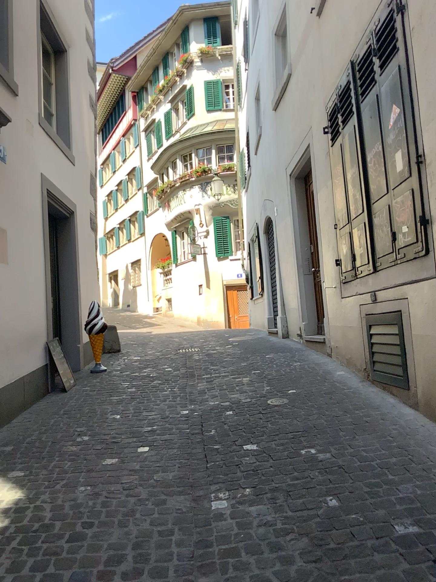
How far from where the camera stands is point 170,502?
263 centimetres

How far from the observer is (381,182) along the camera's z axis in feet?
13.3

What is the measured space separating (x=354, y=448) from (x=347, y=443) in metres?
0.09

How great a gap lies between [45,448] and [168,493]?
1275 mm

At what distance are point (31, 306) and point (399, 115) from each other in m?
3.82

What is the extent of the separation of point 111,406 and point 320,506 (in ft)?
8.44

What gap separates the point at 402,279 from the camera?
376 centimetres

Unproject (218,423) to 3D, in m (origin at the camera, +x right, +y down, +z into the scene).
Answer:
(-0.01, 1.08, 3.93)

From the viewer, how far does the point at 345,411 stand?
3.88 m

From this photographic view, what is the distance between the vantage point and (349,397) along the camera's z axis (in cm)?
423

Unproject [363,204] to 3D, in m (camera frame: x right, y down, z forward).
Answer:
(1.35, -0.79, 4.54)

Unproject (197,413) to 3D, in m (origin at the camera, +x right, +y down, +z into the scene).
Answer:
(-0.19, 1.08, 4.21)

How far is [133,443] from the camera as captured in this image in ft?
11.7

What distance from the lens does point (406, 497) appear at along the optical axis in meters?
2.45

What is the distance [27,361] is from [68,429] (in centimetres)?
118

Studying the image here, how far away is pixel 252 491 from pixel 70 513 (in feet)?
3.22

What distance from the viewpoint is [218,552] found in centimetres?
215

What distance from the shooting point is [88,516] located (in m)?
2.52
